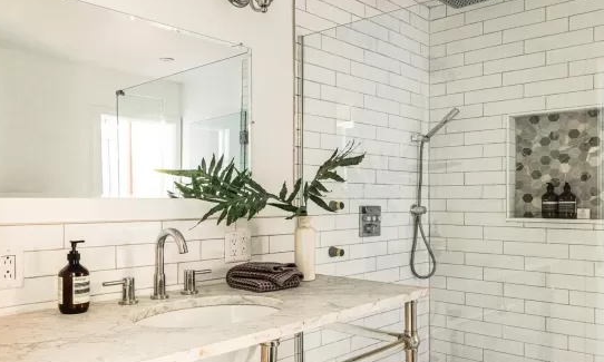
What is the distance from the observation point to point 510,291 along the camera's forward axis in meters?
2.19

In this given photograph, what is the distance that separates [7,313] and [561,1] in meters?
2.25

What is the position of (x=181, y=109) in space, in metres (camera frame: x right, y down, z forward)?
(-0.42, -0.25, 1.74)

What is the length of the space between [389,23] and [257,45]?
0.78 m

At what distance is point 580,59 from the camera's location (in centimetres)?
200

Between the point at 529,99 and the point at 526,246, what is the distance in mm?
626

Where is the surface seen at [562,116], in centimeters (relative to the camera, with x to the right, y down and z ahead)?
(103, -25, 200)

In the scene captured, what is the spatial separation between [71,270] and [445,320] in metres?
1.71

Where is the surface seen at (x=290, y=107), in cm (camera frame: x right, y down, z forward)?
(-5, -32, 219)

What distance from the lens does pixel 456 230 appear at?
7.58ft

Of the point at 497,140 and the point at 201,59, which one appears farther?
the point at 497,140

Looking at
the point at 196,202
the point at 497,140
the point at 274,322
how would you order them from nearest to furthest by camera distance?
1. the point at 274,322
2. the point at 196,202
3. the point at 497,140

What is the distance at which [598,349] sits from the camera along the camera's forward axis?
196 centimetres

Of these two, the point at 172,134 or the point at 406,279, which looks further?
the point at 406,279

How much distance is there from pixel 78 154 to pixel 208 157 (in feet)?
1.59

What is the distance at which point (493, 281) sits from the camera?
7.29 ft

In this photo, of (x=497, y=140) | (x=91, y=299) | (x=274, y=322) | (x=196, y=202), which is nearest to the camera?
(x=274, y=322)

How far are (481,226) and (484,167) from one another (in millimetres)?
265

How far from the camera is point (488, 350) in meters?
2.23

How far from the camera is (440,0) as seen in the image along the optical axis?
2.31 metres

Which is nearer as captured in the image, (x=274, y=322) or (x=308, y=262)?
(x=274, y=322)

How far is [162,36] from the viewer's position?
67.2 inches

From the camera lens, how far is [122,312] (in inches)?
52.6
